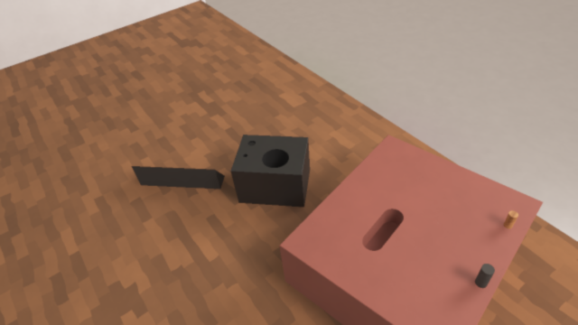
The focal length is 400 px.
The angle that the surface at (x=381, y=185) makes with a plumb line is 90°.
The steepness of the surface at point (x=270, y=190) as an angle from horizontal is 90°.
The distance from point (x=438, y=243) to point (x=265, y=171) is 224 mm.
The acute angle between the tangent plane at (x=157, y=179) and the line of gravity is 0°.
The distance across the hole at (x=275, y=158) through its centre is 36 mm.
